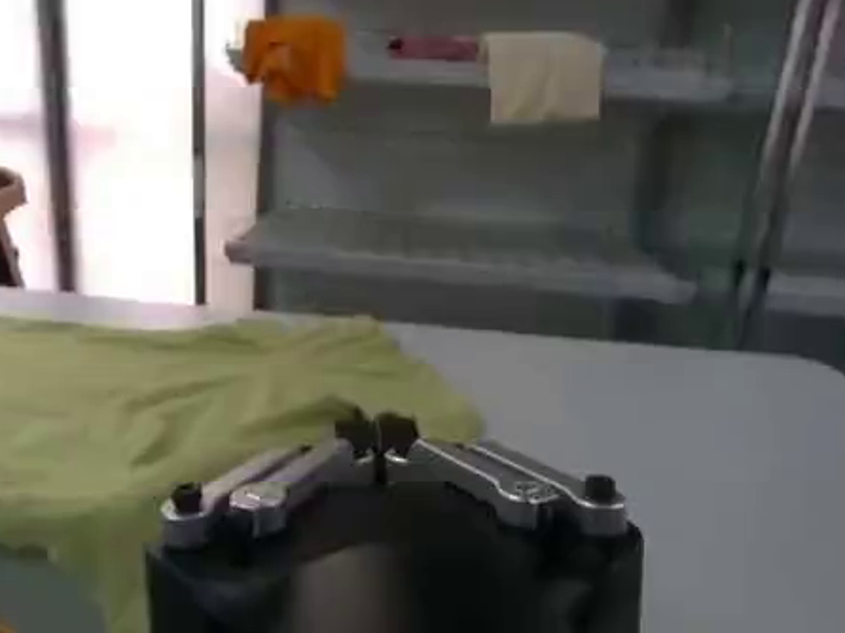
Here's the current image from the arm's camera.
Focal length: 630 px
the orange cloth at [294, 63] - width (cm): 17.8
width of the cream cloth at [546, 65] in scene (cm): 19.1
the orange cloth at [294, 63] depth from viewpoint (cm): 110.2
